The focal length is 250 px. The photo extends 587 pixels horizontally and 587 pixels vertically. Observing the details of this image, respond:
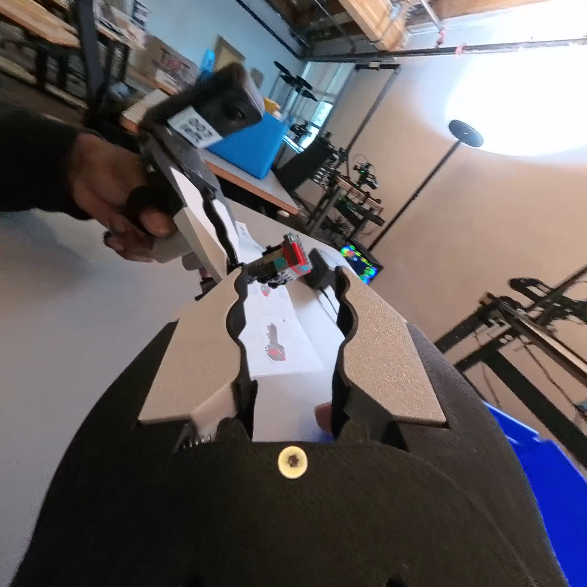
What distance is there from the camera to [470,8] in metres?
2.857

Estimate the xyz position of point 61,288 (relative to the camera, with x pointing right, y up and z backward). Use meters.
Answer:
(-0.210, 0.005, -0.223)

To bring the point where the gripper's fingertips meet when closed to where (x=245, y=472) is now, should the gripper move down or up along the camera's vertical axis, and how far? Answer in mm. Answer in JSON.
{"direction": "down", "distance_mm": 50}

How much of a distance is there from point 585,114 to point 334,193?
2.035m

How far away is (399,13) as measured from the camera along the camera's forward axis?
3634 millimetres

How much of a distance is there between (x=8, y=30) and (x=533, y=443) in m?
5.765

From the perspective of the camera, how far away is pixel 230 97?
20.4 cm

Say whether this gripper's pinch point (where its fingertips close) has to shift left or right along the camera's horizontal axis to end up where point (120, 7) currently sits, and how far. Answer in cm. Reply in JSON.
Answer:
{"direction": "left", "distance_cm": 180.9}

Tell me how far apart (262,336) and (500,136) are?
10.967 feet

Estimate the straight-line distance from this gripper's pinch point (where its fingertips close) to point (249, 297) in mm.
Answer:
216

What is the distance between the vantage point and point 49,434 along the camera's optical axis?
15.0 centimetres

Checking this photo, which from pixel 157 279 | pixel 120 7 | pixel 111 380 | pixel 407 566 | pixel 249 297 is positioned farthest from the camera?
pixel 120 7

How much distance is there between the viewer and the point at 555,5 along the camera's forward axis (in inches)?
88.22

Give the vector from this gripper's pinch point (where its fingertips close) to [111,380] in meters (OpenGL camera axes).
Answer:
(-0.139, -0.082, -0.037)

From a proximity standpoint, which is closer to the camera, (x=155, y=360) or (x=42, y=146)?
(x=155, y=360)

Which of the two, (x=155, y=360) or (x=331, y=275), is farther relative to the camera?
(x=331, y=275)

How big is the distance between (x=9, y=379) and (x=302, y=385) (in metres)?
0.243

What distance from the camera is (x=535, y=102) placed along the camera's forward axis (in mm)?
2229

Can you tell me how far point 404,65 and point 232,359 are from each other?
5.324m

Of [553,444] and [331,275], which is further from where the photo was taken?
[331,275]

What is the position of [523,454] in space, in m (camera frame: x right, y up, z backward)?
(0.303, -0.212, -0.324)

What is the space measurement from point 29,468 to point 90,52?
5.209 feet

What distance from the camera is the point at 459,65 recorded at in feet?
9.683

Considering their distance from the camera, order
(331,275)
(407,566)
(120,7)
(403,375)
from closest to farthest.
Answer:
(407,566) < (403,375) < (331,275) < (120,7)

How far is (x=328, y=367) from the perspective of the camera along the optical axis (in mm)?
348

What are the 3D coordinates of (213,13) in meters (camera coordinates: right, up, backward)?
(-1.608, 5.637, -4.955)

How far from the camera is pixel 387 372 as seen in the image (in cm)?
7.5
